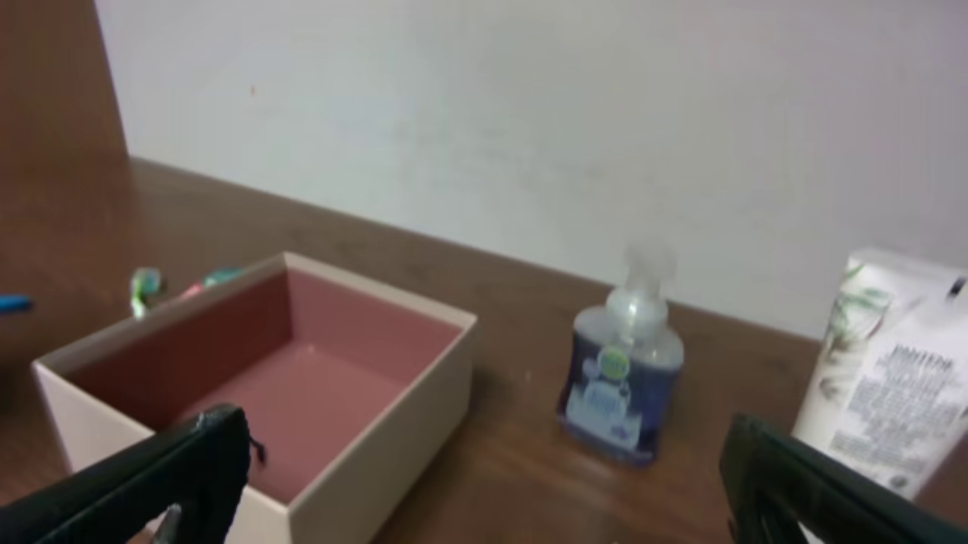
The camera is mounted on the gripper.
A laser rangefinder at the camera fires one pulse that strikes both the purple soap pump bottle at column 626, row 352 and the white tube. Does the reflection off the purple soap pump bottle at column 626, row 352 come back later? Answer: yes
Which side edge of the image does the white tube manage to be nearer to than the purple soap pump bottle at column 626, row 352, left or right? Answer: right
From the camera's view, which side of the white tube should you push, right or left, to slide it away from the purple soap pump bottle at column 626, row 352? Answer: left
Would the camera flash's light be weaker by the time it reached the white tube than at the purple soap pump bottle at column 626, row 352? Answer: no
